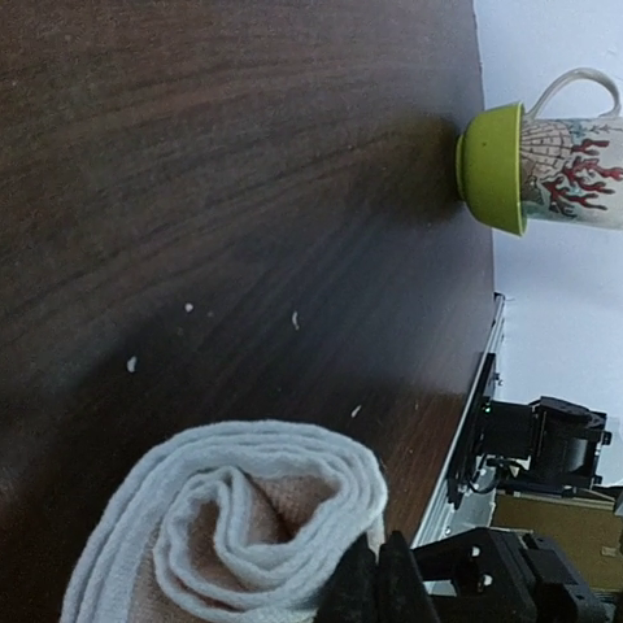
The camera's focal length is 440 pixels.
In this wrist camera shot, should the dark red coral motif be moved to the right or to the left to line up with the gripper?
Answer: left
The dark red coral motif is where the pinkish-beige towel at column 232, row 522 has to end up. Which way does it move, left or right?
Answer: right
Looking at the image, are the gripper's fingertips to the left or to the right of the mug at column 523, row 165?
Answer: left
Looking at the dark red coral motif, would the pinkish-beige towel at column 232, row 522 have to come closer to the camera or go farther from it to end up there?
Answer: farther
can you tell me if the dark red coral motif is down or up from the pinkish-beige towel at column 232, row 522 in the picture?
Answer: up
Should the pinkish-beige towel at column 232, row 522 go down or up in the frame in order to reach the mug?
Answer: up
